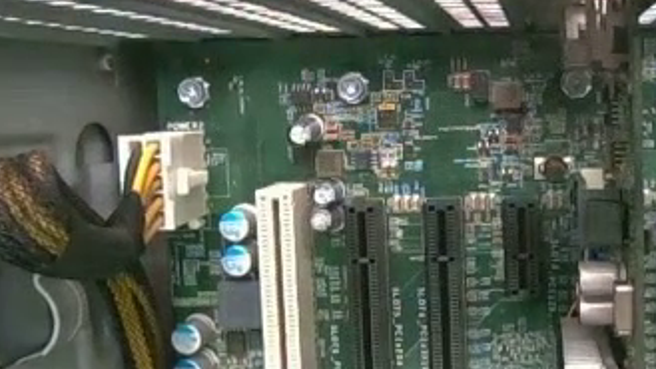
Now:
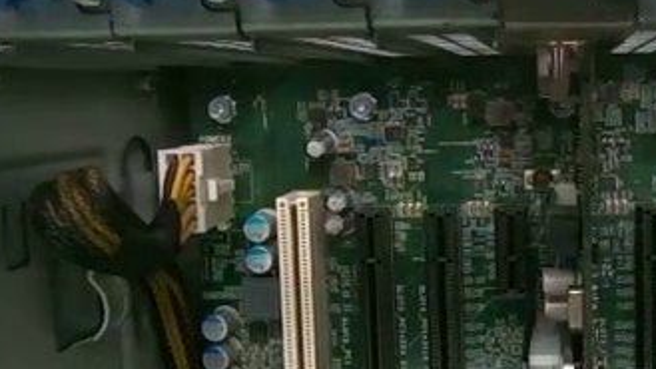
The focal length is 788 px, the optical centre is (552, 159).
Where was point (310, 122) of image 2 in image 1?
[293, 106]
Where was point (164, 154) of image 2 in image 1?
[125, 141]
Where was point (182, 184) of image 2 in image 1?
[146, 175]
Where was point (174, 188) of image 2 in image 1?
[137, 179]
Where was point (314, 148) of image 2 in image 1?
[297, 135]
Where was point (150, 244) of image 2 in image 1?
[107, 242]
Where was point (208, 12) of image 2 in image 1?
out of view
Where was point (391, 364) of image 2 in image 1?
out of view
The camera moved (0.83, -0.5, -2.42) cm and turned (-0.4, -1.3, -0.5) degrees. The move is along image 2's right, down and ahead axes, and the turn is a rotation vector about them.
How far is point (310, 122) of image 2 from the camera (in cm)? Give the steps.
Match in image 1: (293, 106)
Lens distortion: small
Without the rotation = (293, 106) rotated by (0.4, 1.3, 0.5) degrees = (313, 99)
Parallax in y = 99 - 122 = -23 px
Pixels from centre = 99 - 159 = -60 px
Depth = (focal length · move down - pixels from centre · move ahead) / parallax = (788 · (-0.5) - (-60) · (-2.42)) / (-23) = (-394 - 145.2) / (-23) = -539.2 / (-23) = 23.4 cm
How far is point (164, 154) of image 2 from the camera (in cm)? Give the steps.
Match in image 1: (125, 141)
Lens distortion: small
Without the rotation = (125, 141) rotated by (0.4, 1.3, 0.5) degrees = (148, 132)
Parallax in y = 132 - 154 = -22 px
Pixels from centre = 132 - 159 = -27 px
Depth = (focal length · move down - pixels from centre · move ahead) / parallax = (788 · (-0.5) - (-27) · (-2.42)) / (-22) = (-394 - 65.34) / (-22) = -459.34 / (-22) = 20.9 cm
